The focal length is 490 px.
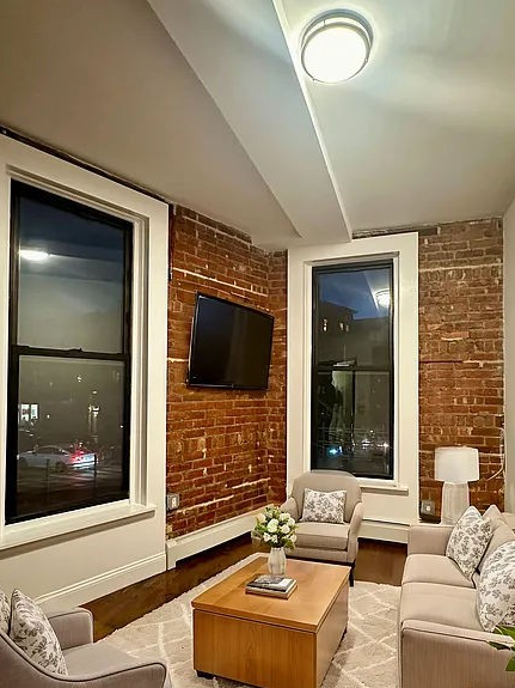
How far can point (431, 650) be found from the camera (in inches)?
63.0

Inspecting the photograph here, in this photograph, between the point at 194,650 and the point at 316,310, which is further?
the point at 316,310

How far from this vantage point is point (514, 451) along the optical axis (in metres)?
3.98

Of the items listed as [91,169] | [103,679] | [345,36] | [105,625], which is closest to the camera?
[103,679]

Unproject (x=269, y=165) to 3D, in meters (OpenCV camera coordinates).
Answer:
(0.09, -1.26, 3.60)

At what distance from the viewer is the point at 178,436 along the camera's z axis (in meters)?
4.52

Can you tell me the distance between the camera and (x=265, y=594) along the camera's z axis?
2593 millimetres

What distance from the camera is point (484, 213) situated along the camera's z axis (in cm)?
469

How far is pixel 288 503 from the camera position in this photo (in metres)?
4.27

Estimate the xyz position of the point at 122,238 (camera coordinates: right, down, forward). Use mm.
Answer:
(-1146, -882, 4307)

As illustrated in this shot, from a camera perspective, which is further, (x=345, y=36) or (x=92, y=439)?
(x=92, y=439)

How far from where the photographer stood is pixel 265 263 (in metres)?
5.82

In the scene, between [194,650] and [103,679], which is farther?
[194,650]

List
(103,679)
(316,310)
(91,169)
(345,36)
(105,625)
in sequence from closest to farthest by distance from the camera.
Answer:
(103,679) → (345,36) → (105,625) → (91,169) → (316,310)

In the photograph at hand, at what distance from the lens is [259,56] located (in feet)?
7.97

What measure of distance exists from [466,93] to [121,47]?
1.86m

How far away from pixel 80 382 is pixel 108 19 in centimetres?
246

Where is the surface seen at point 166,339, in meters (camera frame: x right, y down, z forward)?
(-0.81, -0.03, 4.44)

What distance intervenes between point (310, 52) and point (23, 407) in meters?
2.84

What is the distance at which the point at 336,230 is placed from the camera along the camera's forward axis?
5.01 m

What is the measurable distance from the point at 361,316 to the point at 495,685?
419 cm

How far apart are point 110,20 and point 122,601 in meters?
3.57

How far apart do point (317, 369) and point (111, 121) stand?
330 centimetres
